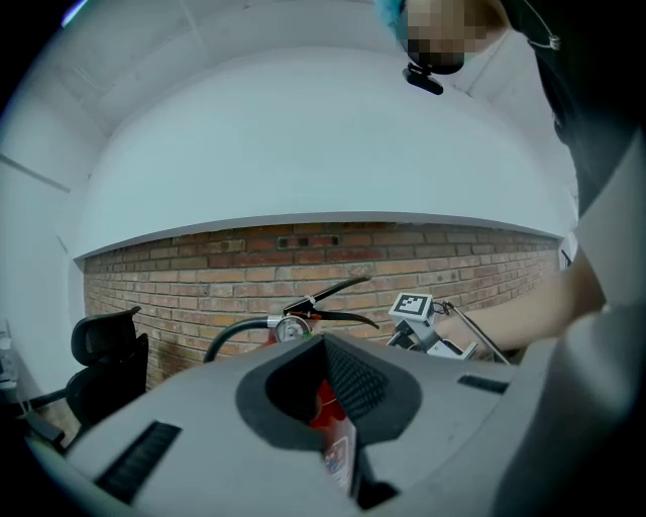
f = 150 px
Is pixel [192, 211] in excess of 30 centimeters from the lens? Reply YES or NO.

YES

